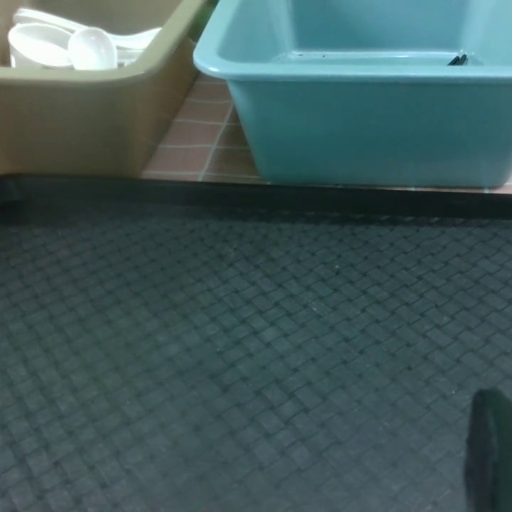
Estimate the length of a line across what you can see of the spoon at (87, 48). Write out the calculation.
Real span ~ 4.5 cm
Edges: (67, 48), (116, 48)
Span in the image = 116 - 67 = 49 px
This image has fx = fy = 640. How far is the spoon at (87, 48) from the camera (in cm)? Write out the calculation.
Distance = focal length * real span / span in the image = 640 * 4.5 / 49 = 58.8 cm
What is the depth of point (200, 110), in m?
0.53
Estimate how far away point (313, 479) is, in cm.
26.5
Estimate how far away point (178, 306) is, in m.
0.35
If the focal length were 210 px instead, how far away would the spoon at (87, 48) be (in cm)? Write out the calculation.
Distance = focal length * real span / span in the image = 210 * 4.5 / 49 = 19.3 cm
